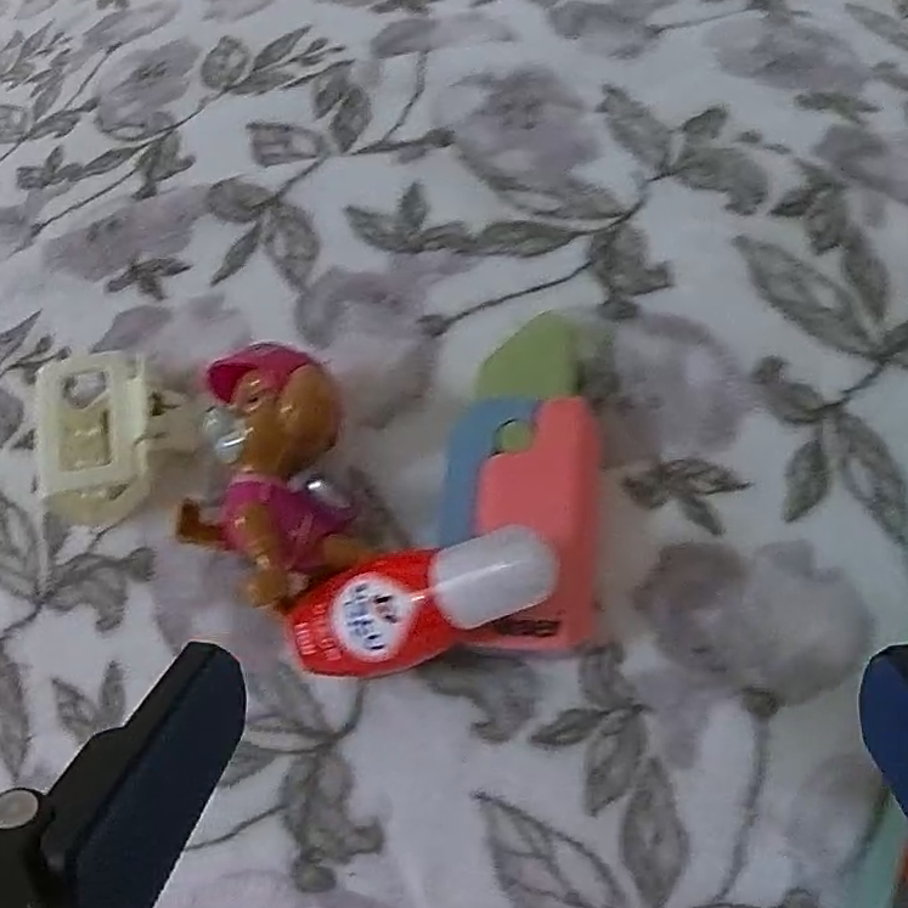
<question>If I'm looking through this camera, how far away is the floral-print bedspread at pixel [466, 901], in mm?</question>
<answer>167 millimeters</answer>
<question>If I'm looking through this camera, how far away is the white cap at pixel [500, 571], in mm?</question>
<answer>156 millimeters</answer>
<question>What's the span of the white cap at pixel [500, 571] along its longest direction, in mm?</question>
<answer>28 millimeters</answer>
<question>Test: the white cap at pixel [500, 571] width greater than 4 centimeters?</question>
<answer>nope</answer>
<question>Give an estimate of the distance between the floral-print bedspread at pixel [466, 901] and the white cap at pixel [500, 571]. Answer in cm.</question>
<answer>9.3 centimeters</answer>
